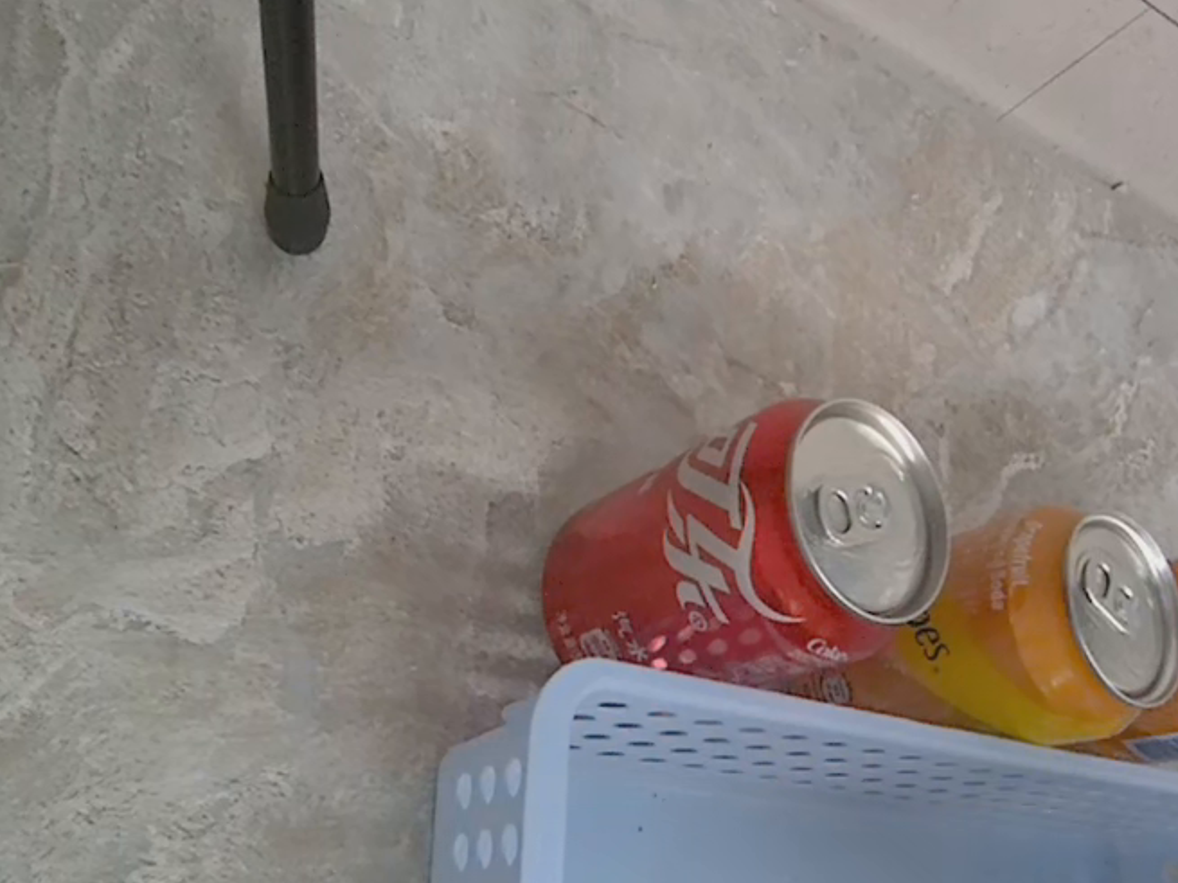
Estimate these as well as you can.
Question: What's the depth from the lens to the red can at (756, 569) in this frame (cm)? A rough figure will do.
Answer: The z-distance from the camera to the red can at (756, 569) is 29 cm.

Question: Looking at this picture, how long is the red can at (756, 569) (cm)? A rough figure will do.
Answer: A ruler laid along the red can at (756, 569) would read about 12 cm.

